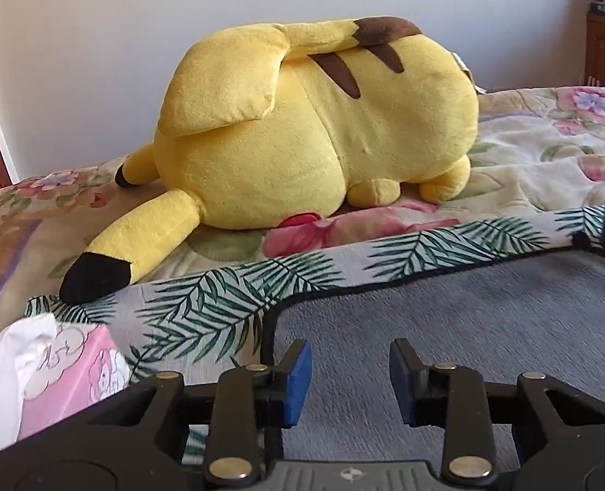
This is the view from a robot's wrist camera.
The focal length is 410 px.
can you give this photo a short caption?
a plush toy lies face down on a flowery bedspread in front of an open gripper.
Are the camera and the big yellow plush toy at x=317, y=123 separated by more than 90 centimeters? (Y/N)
N
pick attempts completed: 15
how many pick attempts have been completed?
15 attempts
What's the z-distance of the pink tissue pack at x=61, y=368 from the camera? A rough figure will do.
I'd say 20 centimeters.
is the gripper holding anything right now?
no, nothing
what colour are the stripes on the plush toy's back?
brown
